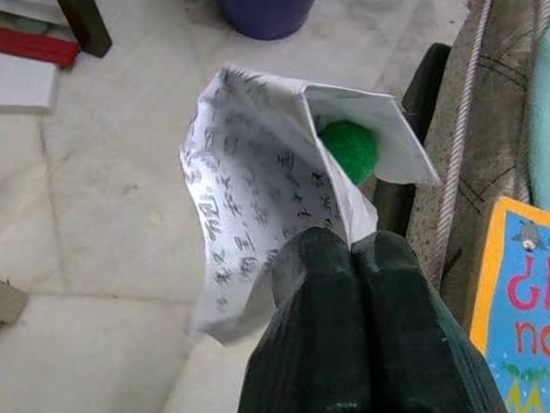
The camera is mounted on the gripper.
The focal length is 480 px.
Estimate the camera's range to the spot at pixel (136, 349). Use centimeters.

approx. 71.1 cm

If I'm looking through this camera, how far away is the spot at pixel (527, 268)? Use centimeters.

approx. 30.9 cm

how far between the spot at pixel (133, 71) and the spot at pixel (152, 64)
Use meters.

approx. 0.036 m

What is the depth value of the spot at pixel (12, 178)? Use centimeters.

approx. 80.5 cm

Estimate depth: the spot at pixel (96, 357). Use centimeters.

approx. 70.5 cm

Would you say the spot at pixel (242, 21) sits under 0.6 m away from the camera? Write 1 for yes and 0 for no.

0

